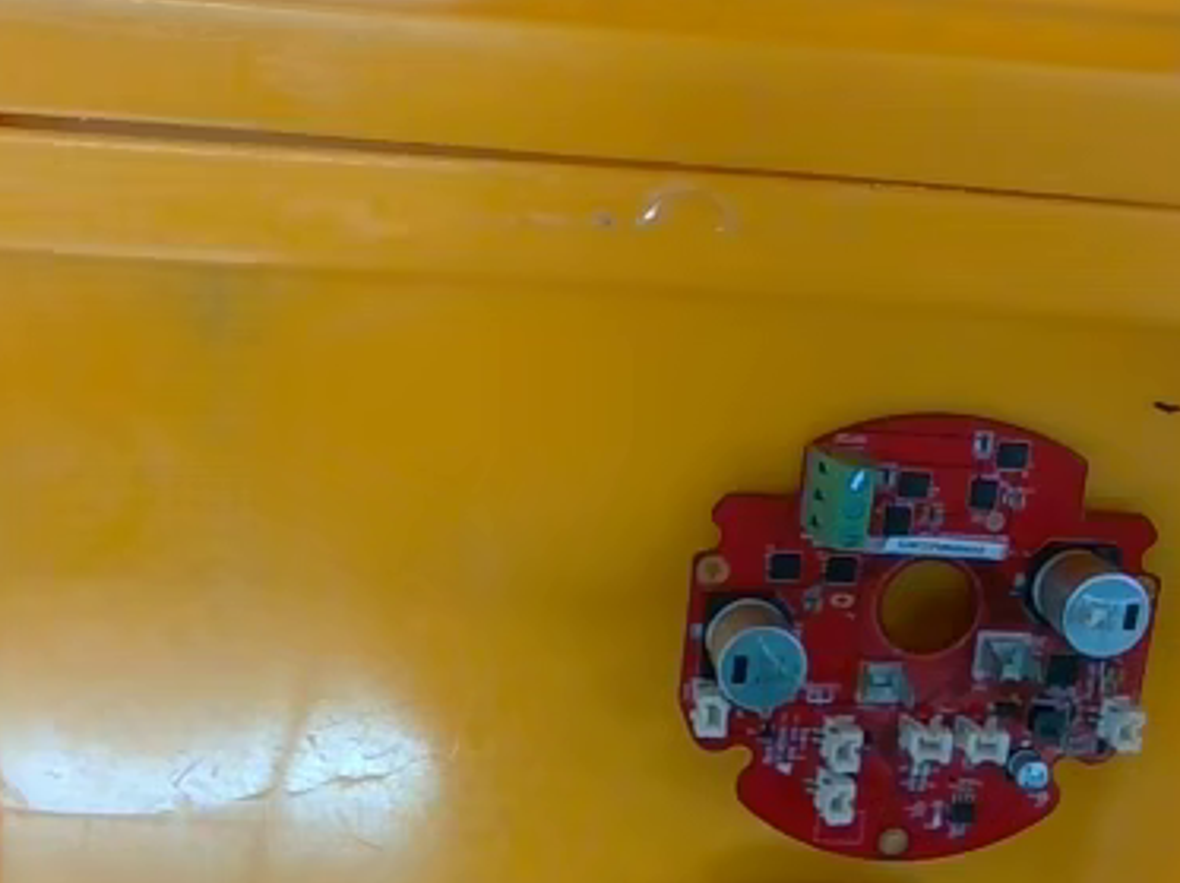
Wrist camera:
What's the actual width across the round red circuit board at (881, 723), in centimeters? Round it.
Maybe 9 cm.
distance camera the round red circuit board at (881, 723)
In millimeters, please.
It's about 241 mm away.
